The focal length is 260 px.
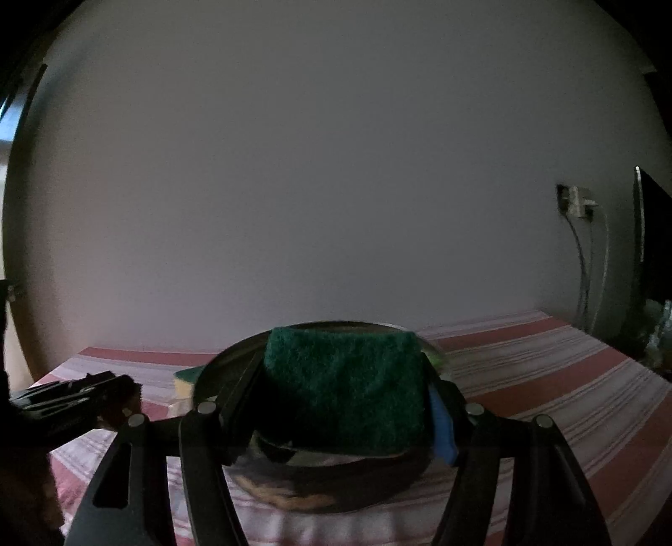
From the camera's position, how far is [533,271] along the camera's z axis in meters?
0.467

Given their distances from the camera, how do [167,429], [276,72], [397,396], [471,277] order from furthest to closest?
[471,277]
[276,72]
[397,396]
[167,429]

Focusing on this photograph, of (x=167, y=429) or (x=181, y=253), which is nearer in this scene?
(x=167, y=429)

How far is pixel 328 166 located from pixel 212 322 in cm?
35.2

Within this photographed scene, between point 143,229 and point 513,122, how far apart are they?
31.71 inches

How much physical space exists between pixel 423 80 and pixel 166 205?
54.0cm

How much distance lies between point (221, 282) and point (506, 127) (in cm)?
65.6

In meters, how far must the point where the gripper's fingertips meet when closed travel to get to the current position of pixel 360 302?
0.335

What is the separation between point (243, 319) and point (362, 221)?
0.275 meters

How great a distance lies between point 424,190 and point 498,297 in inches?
10.88

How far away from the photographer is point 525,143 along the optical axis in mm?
387

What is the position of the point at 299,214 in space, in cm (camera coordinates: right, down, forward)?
(-6.0, -12.5, 42.1)

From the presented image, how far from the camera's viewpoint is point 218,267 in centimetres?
43.6

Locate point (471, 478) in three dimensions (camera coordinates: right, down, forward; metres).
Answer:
(0.032, 0.045, 0.044)

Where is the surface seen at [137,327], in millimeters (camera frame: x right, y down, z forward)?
(-438, 84, 451)

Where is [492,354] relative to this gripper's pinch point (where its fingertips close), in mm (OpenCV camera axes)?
(229, 59, 195)

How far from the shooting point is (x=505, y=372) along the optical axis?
0.275m

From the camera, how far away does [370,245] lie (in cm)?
43.9

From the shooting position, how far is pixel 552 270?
18.51 inches

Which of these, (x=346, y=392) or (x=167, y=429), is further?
(x=346, y=392)

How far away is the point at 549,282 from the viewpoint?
0.477m

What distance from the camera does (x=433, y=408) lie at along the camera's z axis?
8.1 cm

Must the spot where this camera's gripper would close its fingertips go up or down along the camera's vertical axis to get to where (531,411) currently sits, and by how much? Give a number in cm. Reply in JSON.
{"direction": "down", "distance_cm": 10.2}

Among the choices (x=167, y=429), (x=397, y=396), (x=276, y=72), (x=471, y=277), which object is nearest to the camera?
(x=167, y=429)

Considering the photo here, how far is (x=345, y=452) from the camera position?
0.080 meters

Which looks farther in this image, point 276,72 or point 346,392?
point 276,72

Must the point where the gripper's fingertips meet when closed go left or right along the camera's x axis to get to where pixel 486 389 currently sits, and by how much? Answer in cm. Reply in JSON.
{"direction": "right", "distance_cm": 17.8}
